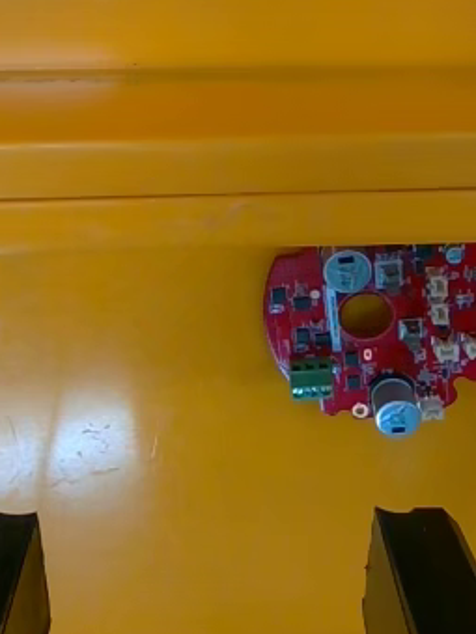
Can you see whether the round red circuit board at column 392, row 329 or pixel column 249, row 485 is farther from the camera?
Pixel column 249, row 485 sits farther back.
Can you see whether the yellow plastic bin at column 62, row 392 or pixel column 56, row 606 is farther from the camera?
Pixel column 56, row 606 sits farther back.
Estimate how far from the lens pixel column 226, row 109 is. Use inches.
Somewhere near 7.9 in.
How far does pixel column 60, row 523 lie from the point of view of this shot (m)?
0.315 m from the camera.
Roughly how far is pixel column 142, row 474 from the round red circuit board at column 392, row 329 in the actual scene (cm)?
Around 11.6 cm, point to point.
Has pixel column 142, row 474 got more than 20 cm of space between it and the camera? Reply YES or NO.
YES
